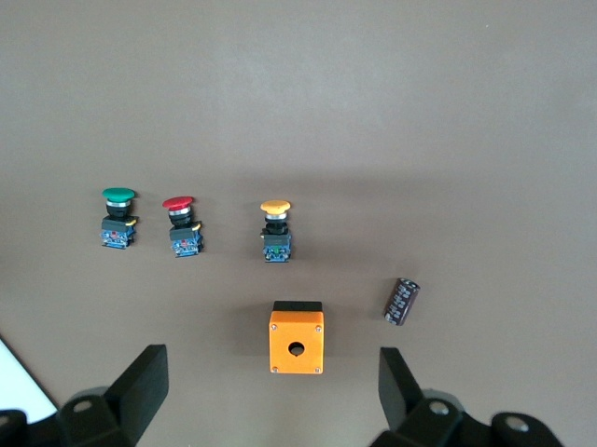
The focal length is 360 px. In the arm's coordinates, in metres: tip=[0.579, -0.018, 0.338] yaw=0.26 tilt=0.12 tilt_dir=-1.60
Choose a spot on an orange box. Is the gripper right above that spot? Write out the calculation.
Orange box: at (297, 331)
Spot straight below the gripper: (299, 211)
Gap right in the picture ≈ -0.003 m
Gap up in the picture ≈ -0.150 m
Picture right, in the arm's axes = (cos(yaw), sin(yaw)) = (cos(0.26), sin(0.26)) = (0.966, 0.257)
Picture up, in the arm's axes = (-sin(yaw), cos(yaw)) = (-0.257, 0.966)
Move = gap right × picture right + gap up × picture up = -0.003 × (0.966, 0.257) + (-0.150) × (-0.257, 0.966) = (0.036, -0.146) m
New position = tip + move = (0.579, -0.018) + (0.036, -0.146) = (0.615, -0.164) m
Distance to move = √(0.036² + (-0.146)²) = 0.150 m
Lined up (within 0.02 m)? 0.150 ≥ 0.02, so no
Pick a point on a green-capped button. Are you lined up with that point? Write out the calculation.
Green-capped button: at (115, 195)
Spot straight below the gripper: (299, 211)
Gap right in the picture ≈ -0.239 m
Gap up in the picture ≈ 0.028 m
Picture right, in the arm's axes = (cos(yaw), sin(yaw)) = (cos(0.26), sin(0.26)) = (0.966, 0.257)
Picture up, in the arm's axes = (-sin(yaw), cos(yaw)) = (-0.257, 0.966)
Move = gap right × picture right + gap up × picture up = -0.239 × (0.966, 0.257) + 0.028 × (-0.257, 0.966) = (-0.238, -0.034) m
New position = tip + move = (0.579, -0.018) + (-0.238, -0.034) = (0.341, -0.052) m
Distance to move = √((-0.238)² + (-0.034)²) = 0.240 m
Lined up (within 0.02 m)? 0.240 ≥ 0.02, so no
